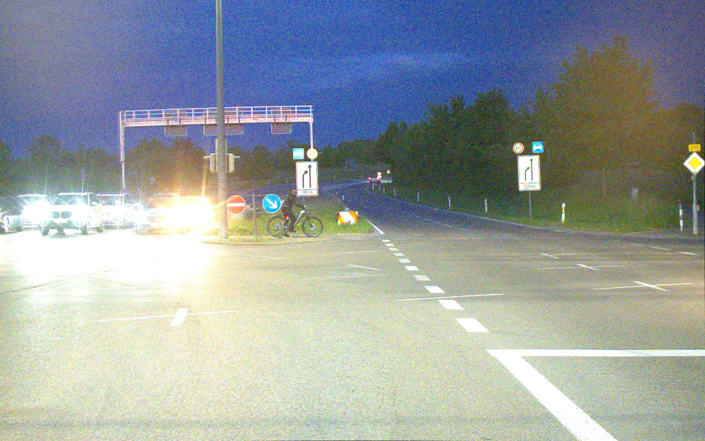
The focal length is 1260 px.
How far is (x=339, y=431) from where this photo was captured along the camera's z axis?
815 cm

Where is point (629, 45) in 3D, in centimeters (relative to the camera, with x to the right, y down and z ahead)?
(1531, -929, 6904)

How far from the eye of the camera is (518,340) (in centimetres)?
1346

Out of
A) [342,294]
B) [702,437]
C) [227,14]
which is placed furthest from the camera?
[227,14]

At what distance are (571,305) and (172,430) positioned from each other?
1063cm

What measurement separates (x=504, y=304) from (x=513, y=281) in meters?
4.82

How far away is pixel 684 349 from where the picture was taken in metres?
12.8

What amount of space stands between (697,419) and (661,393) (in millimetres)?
1238

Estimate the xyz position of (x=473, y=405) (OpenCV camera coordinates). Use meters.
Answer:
(0.90, 1.38, 9.21)

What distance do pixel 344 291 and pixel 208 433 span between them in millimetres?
12131

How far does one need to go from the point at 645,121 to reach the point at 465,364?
57.8m

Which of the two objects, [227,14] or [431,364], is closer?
[431,364]

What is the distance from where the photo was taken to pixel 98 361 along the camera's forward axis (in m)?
11.7

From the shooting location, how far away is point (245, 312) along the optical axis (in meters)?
16.7

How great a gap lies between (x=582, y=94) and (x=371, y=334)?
58857 millimetres

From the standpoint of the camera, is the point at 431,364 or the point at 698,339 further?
the point at 698,339

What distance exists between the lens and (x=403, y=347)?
504 inches

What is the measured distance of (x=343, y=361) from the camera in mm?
11598

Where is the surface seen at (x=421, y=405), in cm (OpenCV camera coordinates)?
(53, 139, 928)

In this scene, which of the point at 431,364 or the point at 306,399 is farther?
the point at 431,364

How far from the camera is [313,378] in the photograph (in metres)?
10.7

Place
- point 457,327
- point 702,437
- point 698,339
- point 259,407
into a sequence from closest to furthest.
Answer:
1. point 702,437
2. point 259,407
3. point 698,339
4. point 457,327

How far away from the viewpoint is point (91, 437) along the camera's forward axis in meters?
8.00
